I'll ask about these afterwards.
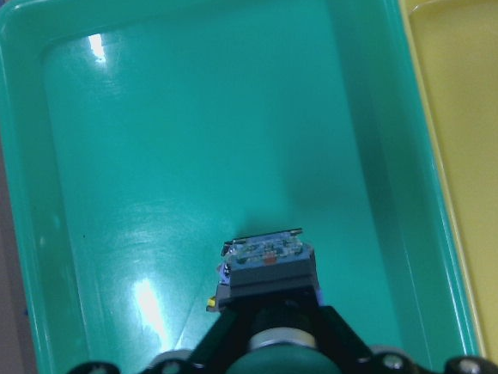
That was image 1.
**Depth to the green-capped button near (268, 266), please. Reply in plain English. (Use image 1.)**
Around 15.6 cm.

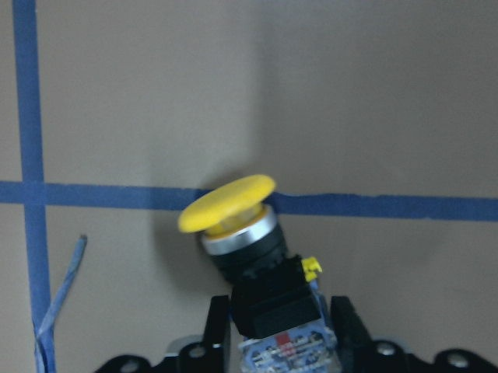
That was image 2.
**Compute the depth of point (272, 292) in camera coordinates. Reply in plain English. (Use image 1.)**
Depth: 15.0 cm.

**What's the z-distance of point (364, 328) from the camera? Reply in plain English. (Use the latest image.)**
Its depth is about 11.9 cm.

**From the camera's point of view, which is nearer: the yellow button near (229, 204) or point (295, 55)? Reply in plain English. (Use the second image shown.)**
The yellow button near (229, 204) is closer to the camera.

